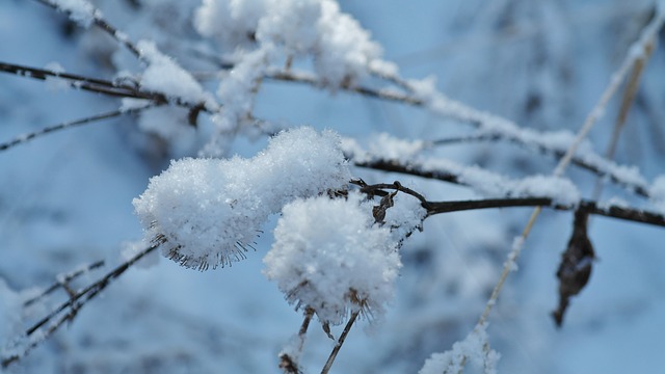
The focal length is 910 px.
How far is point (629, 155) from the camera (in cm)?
38.6
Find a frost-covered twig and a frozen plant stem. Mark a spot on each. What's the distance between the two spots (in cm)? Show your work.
Frost-covered twig: at (480, 179), depth ≈ 22.4 cm
Frozen plant stem: at (624, 107), depth ≈ 29.4 cm
Difference across the image ≈ 6.3 cm
Depth difference = 29.4 - 22.4 = 7.0 cm
Straight-line distance = √(difference across the image² + depth difference²) = √(6.3² + 7.0²) = 9.4 cm
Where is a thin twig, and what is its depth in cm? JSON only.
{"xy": [479, 123], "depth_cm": 27.2}
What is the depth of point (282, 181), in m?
0.17
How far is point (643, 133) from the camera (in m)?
0.39
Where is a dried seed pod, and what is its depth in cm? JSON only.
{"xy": [575, 265], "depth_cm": 24.5}
